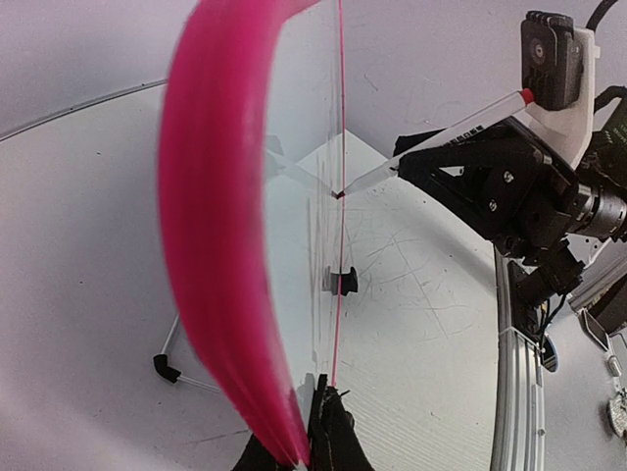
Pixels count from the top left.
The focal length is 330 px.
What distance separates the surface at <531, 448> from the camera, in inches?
12.0 inches from the camera.
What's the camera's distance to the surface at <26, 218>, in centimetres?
The surface at <26, 218> sits about 24.6 centimetres away.
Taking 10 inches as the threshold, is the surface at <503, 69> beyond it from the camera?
yes
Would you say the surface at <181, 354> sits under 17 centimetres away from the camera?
no
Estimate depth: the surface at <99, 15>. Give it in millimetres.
I'd estimate 334 millimetres.
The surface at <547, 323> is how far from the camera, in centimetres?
The depth is 50.4 centimetres.
